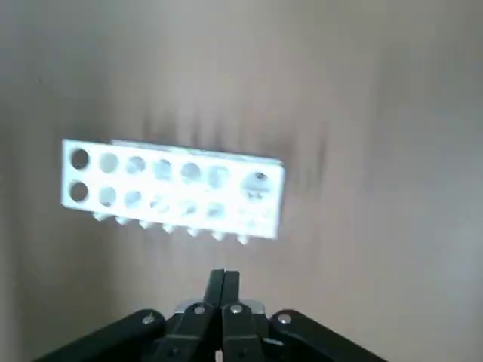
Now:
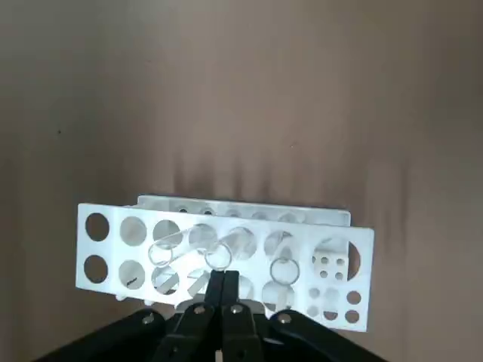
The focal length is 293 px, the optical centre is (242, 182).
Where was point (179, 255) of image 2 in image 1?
[145, 183]
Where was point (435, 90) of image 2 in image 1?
[351, 70]
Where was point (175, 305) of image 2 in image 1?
[141, 219]
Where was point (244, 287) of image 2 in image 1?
[191, 206]
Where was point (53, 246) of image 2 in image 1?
[34, 181]
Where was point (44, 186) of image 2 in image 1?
[25, 128]
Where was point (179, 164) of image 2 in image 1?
[147, 115]
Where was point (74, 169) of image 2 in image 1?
[52, 114]
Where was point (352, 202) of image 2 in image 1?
[283, 154]
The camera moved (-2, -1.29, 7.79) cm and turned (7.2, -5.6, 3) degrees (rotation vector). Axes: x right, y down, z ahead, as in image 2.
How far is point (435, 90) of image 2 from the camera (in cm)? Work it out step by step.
Same point in image 1: (351, 70)
Lens distortion: small
Without the rotation = (351, 70) rotated by (-7.2, 5.6, -3) degrees = (374, 101)
Disparity in x = 374 - 435 = -61 px
Pixels from centre = 374 - 242 = 132 px
Depth = (focal length * move right - pixels from centre * move ahead) / disparity = (293 * (-2) - 132 * 7.79) / (-61) = (-586 - 1028.28) / (-61) = -1614.28 / (-61) = 26.5 cm
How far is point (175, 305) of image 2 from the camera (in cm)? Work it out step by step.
Same point in image 1: (141, 219)
Lens distortion: small
Without the rotation = (141, 219) rotated by (-7.2, 5.6, -3) degrees = (173, 260)
Disparity in y = 260 - 305 = -45 px
Pixels from centre = 260 - 182 = 78 px
Depth = (focal length * move down - pixels from centre * move ahead) / disparity = (293 * (-1.29) - 78 * 7.79) / (-45) = (-377.97 - 607.62) / (-45) = -985.59 / (-45) = 21.9 cm
